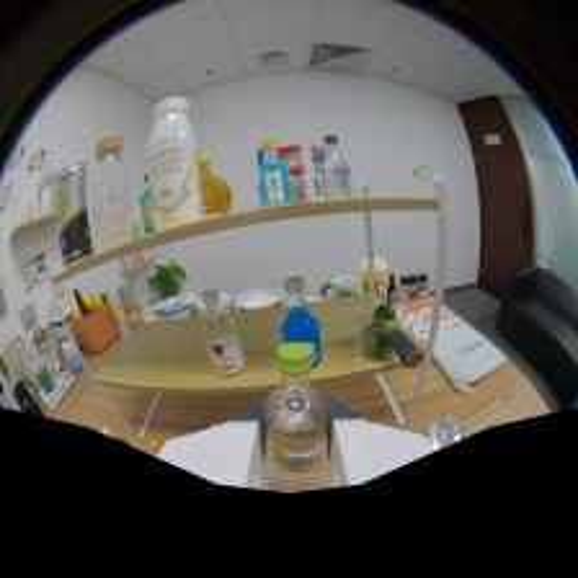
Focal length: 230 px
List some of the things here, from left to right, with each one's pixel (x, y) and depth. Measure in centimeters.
- green potted plant: [169, 279], 131.6 cm
- clear bottle with white label: [171, 145], 15.0 cm
- yellow glass bottle: [218, 199], 27.6 cm
- clear bottle with white label: [220, 331], 22.0 cm
- blue liquid bottle: [274, 181], 26.0 cm
- blue liquid bottle: [298, 326], 22.0 cm
- clear bottle with white label: [336, 171], 25.7 cm
- white cloth bag: [463, 354], 36.2 cm

